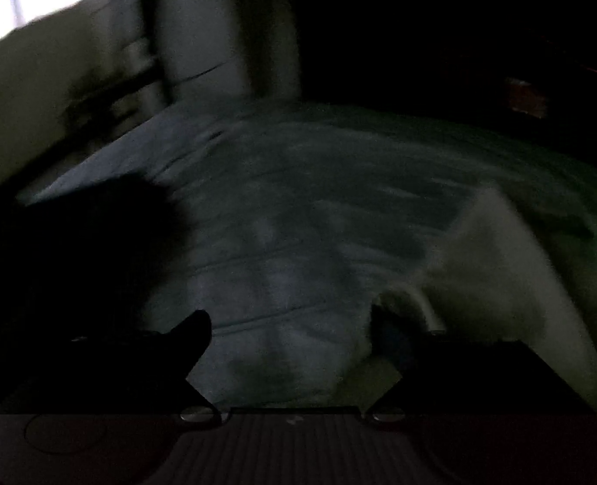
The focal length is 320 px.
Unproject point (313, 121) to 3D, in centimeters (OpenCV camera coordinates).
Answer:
(2.1, -15.8, 40.6)

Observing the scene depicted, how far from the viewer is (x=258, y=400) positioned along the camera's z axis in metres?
0.157

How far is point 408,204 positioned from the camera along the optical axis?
257 millimetres

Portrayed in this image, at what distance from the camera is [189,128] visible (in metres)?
0.483

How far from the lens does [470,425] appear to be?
0.158 ft

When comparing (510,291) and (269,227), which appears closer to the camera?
(510,291)

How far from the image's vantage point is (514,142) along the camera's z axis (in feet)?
0.999

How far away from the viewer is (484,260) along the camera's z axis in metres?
0.194

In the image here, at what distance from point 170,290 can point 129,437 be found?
0.197 meters

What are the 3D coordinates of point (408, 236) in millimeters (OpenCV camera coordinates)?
(81, -4, 230)

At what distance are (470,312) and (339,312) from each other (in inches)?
3.14

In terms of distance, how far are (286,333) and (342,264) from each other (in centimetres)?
6.4

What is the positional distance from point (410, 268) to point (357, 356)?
7.4cm

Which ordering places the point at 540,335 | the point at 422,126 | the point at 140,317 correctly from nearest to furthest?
the point at 540,335
the point at 140,317
the point at 422,126

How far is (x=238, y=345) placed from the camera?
18.6cm

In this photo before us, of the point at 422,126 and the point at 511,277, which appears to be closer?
the point at 511,277

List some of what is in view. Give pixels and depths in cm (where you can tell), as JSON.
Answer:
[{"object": "dark garment", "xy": [77, 247]}, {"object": "bedspread", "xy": [317, 196], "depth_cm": 28.7}, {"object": "white cloth", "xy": [487, 264], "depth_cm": 19.2}]

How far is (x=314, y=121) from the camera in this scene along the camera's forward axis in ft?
1.343
